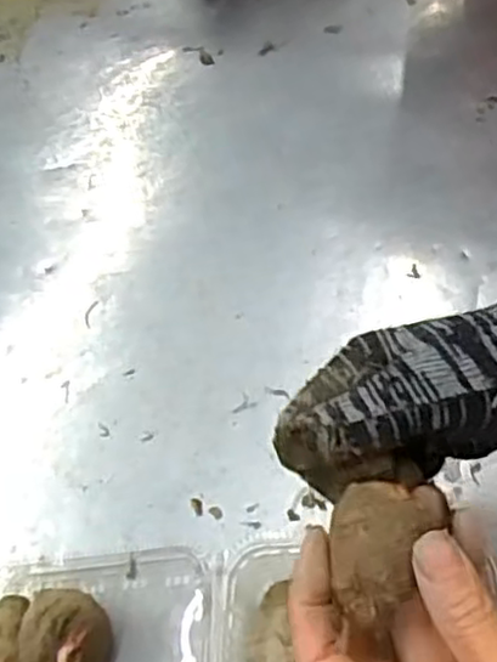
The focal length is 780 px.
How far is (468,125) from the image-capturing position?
0.551 m

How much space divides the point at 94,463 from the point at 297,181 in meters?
0.233

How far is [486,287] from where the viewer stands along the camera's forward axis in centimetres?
49.2

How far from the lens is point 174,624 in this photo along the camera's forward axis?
1.363 ft

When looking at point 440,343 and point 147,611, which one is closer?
point 440,343

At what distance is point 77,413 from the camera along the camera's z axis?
492mm

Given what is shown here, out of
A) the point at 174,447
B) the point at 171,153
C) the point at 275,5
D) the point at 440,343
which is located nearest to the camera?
the point at 440,343

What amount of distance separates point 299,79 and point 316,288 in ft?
0.630

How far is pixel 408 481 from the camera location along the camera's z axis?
0.992 feet

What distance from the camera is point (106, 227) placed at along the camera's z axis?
549 mm

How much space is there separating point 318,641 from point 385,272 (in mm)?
280

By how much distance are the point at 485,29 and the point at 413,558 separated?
48.8 cm

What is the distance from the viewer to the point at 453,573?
25.7cm

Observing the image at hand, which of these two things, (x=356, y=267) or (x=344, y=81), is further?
(x=344, y=81)

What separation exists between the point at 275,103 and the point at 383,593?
16.43 inches

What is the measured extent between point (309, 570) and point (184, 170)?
36.1cm

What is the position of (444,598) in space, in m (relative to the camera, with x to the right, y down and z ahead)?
(0.061, 0.081, 0.254)

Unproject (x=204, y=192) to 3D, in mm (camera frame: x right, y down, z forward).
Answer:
(-31, -99, 556)

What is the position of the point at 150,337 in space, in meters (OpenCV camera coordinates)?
(-0.062, 0.002, 0.509)

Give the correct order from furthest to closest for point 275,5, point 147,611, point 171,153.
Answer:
point 275,5 > point 171,153 > point 147,611

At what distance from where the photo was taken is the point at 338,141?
1.862 feet

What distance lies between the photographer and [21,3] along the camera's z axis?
0.684 metres

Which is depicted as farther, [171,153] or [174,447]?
[171,153]
